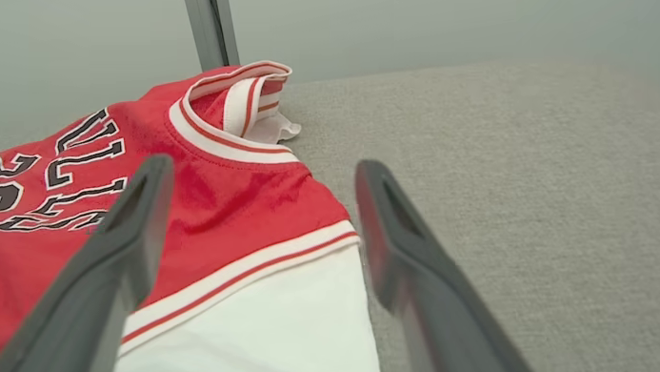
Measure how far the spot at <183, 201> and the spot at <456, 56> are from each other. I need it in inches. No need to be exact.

Around 23 inches

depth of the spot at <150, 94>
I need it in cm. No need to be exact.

Around 33 centimeters

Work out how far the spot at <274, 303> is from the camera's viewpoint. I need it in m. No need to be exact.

Around 0.24 meters

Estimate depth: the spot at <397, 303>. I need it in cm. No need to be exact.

Around 9 centimeters

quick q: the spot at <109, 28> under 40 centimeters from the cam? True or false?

False

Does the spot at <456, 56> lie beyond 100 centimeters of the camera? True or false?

False

